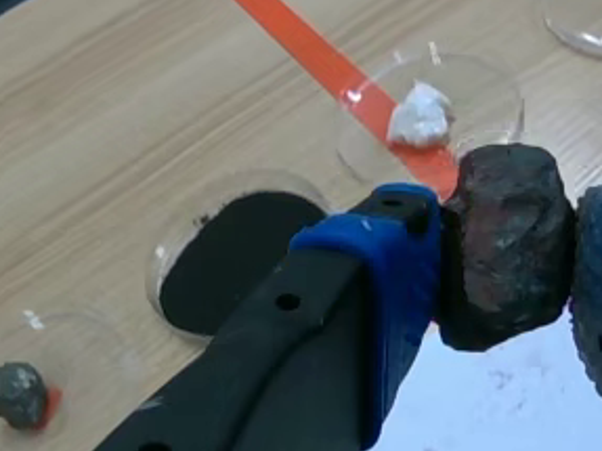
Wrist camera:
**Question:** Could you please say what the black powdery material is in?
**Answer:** A clear round dish

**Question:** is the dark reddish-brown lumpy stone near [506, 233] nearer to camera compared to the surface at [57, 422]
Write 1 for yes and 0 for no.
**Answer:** 1

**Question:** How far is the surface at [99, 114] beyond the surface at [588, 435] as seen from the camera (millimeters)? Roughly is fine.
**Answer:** 197 mm

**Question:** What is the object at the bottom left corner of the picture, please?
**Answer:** A dark grey lump

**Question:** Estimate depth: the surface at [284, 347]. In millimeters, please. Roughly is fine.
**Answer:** 96 mm

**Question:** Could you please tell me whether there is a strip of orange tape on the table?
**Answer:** Yes, there is.

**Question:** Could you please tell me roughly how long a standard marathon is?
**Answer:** A standard marathon is about 42.2 kilometres long.

